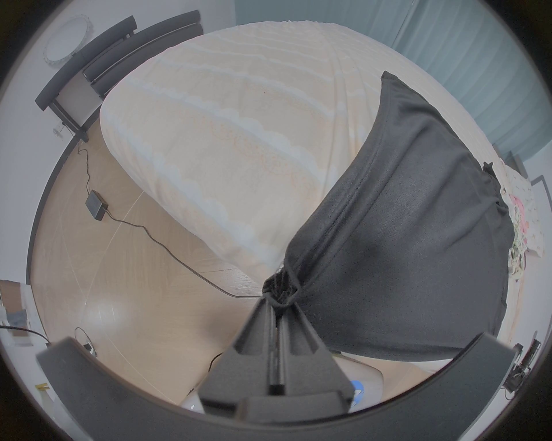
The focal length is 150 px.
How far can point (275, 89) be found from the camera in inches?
5.39

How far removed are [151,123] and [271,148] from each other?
0.492ft

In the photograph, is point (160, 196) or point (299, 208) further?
point (160, 196)

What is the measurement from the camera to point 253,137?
11.8cm

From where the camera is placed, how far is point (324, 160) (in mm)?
116

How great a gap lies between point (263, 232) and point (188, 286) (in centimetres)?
52.7

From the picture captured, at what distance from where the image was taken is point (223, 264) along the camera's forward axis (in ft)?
1.599

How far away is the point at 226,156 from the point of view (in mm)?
113

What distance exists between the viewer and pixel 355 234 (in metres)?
0.117

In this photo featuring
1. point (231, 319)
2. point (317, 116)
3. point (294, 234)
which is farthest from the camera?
point (231, 319)

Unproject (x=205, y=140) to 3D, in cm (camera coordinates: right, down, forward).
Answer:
(-6.2, -7.1, 11.6)

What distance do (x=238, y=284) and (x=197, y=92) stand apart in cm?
50.5

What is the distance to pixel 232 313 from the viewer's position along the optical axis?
0.451 meters

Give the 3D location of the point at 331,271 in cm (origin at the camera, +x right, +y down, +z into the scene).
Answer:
(4.5, 4.2, 11.3)

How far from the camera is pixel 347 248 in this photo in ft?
0.379

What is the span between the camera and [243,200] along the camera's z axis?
0.356ft

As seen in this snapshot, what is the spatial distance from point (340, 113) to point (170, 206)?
0.209 m

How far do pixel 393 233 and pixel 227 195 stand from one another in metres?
0.149

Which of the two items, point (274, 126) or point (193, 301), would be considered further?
point (193, 301)

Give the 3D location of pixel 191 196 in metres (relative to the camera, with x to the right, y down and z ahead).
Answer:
(-0.070, -0.020, 0.114)

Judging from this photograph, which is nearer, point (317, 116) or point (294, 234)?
point (294, 234)

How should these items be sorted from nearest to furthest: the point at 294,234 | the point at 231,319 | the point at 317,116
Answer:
the point at 294,234 → the point at 317,116 → the point at 231,319

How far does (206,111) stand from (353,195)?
0.533 feet
